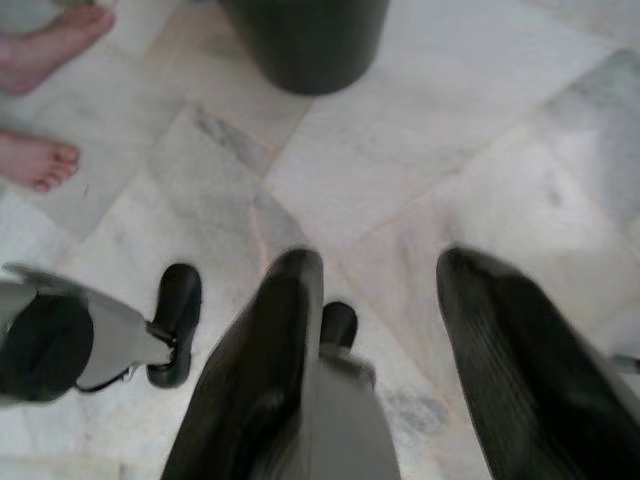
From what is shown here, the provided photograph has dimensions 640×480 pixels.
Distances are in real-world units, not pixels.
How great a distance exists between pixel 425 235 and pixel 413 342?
0.170m

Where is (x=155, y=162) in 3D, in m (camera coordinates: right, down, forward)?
(-0.286, -0.124, 0.713)

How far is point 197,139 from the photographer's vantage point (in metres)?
0.711

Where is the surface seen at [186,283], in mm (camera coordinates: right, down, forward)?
(-213, 81, 655)

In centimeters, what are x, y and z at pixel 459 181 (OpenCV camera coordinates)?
(22.1, -8.2, 63.8)

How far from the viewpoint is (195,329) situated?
0.657 metres

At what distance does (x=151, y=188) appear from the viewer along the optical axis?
0.709 meters

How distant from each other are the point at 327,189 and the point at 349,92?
160 millimetres

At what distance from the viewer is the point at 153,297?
0.689 metres

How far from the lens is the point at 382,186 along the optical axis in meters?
0.647

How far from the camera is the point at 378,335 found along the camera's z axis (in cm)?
64.7

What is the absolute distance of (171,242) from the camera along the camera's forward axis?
69.5 centimetres

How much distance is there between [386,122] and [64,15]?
605mm

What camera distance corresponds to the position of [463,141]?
0.641 metres

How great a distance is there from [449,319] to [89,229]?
754 millimetres

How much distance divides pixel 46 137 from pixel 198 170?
0.297 meters

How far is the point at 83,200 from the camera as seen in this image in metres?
0.718

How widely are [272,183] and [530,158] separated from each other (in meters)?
0.415
